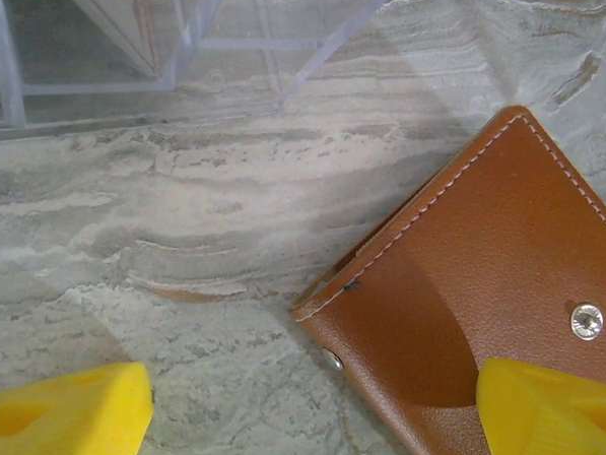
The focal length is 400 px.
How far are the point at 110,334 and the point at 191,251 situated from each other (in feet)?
0.088

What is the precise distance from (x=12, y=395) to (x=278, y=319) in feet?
0.183

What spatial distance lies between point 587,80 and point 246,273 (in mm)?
126

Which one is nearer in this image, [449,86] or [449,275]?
[449,275]

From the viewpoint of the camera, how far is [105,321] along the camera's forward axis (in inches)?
3.69

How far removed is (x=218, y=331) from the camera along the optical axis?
0.323 ft

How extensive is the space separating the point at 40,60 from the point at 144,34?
2.6 cm

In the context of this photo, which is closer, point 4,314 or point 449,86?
point 4,314

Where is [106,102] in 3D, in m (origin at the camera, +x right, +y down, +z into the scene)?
(-0.049, -0.031, 0.099)

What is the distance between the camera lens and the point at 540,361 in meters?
0.094

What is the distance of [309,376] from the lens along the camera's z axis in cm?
10.1

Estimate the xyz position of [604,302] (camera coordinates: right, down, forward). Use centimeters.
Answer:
(7.4, 1.8, 9.7)

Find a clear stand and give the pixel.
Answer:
(180,48)

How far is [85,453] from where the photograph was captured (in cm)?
6.9

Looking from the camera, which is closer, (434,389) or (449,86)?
(434,389)

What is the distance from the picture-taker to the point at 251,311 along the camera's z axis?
0.100 meters

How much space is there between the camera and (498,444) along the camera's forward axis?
82mm

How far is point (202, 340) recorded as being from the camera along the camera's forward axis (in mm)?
98
